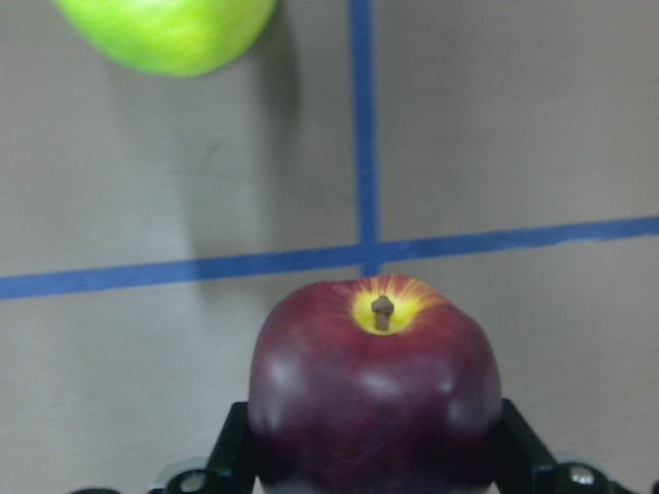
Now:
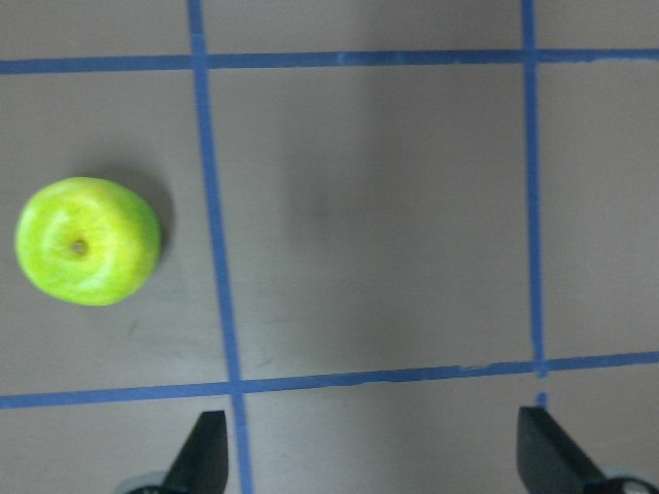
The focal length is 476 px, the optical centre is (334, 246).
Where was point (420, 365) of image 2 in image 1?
[600, 215]
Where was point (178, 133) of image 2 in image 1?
out of view
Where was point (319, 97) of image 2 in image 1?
out of view
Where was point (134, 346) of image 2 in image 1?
[147, 184]
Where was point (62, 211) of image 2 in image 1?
out of view
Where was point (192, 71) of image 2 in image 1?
out of view
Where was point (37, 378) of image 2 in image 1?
out of view
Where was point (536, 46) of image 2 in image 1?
out of view
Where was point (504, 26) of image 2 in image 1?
out of view
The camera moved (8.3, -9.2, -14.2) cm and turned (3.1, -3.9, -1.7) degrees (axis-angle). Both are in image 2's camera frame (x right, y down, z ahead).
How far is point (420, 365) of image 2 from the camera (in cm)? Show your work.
Match in image 1: (600, 215)
Lens distortion: small
With the camera's turn undone = (600, 215) rotated by (-3.1, 3.9, 1.7) degrees = (644, 249)
Parallax in x = 644 - 420 = 224 px
Pixels from centre = 644 - 334 = 310 px
Depth = (focal length * move right - pixels from centre * move ahead) / parallax = (476 * 8.3 - 310 * (-14.2)) / 224 = (3950.8 - (-4402)) / 224 = 8352.8 / 224 = 37.3 cm
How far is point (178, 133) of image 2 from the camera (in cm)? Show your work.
Match in image 1: out of view, so can't triangulate
Estimated depth ≈ 33.9 cm
